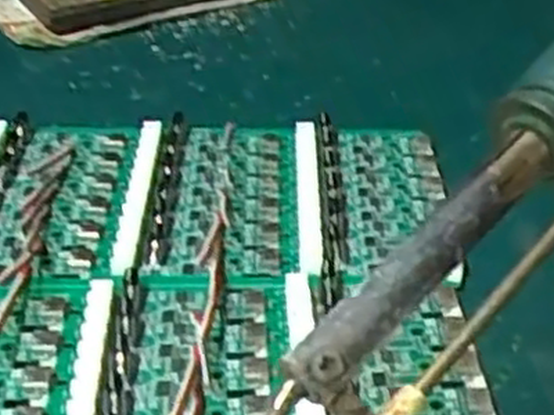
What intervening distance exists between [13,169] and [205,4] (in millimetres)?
180

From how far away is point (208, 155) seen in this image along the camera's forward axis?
0.373m

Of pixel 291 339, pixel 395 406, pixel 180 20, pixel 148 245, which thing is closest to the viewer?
pixel 395 406

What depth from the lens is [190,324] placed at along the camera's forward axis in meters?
0.288

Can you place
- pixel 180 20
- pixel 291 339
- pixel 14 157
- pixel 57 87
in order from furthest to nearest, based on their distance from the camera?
pixel 180 20, pixel 57 87, pixel 14 157, pixel 291 339

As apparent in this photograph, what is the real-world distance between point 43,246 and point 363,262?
11.1cm

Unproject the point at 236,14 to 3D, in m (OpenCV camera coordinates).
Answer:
(-0.022, -0.104, 0.500)

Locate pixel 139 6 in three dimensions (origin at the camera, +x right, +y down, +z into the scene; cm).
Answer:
(-7.1, -10.4, 48.0)

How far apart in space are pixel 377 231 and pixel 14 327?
12.9cm

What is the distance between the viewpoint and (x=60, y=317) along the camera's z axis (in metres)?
0.290

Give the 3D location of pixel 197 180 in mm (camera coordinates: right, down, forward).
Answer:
(-31, -10, 357)

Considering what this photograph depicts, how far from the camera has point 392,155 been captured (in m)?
0.375

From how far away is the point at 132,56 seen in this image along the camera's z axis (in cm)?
45.1

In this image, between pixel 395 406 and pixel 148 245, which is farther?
pixel 148 245

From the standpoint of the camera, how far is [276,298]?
299 mm

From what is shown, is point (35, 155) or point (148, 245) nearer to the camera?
point (148, 245)

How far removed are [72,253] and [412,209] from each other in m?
0.125

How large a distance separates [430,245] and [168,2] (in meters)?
0.326

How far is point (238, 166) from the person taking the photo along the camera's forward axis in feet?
1.201

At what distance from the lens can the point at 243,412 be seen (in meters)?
0.256

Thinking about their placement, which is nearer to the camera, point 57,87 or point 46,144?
point 46,144

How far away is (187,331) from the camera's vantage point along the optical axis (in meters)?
0.286

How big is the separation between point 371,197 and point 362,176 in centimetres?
1.5
